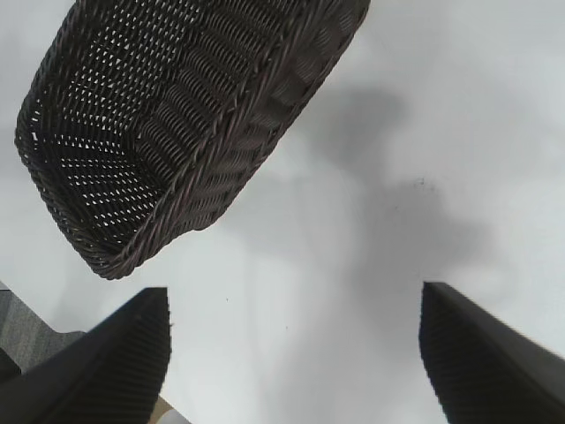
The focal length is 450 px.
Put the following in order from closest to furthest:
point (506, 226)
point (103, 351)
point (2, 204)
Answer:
point (103, 351) < point (506, 226) < point (2, 204)

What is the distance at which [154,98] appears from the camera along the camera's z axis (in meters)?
0.402

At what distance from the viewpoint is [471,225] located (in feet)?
0.924

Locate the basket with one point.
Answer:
(222,132)

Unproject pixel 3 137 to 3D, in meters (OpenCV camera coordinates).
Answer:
(-0.328, -0.075, 0.531)

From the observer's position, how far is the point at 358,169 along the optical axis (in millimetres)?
323

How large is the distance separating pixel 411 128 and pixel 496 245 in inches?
3.69

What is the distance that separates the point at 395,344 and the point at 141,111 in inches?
11.20

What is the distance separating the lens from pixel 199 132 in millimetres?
377

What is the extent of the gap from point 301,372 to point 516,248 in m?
0.161

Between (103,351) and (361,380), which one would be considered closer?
(103,351)

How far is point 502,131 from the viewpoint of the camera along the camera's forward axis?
28.4cm

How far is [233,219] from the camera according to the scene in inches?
14.31

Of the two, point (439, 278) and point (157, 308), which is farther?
point (439, 278)

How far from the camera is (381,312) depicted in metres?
0.297

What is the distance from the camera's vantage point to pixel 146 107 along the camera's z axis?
40.3 centimetres

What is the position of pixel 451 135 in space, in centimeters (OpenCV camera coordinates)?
(10.9, -4.4, 29.8)

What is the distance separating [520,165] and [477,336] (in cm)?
21.8
